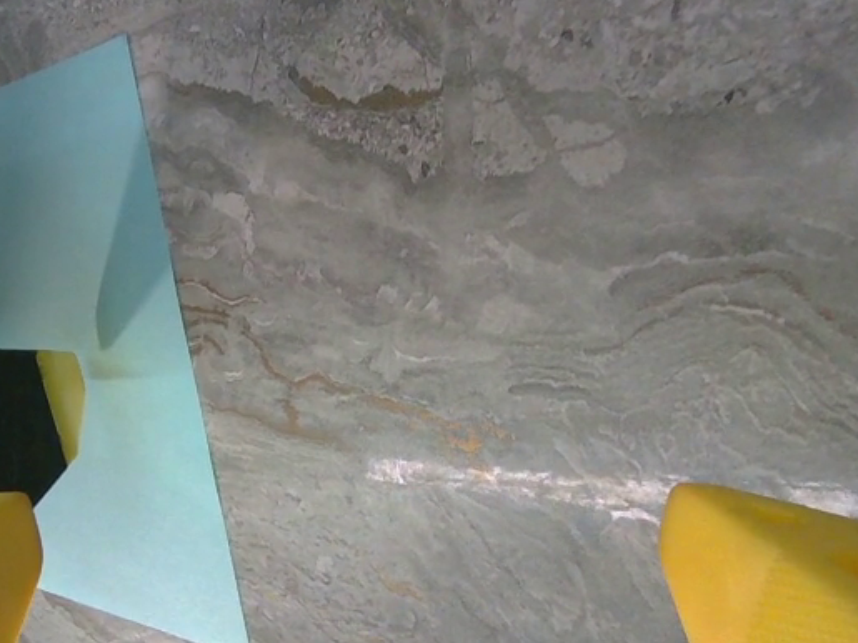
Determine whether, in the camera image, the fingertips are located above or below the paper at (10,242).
Below
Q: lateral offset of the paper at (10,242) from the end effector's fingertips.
Left: 121 millimetres
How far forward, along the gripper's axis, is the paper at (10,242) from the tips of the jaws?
148 millimetres
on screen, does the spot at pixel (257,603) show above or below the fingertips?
Below
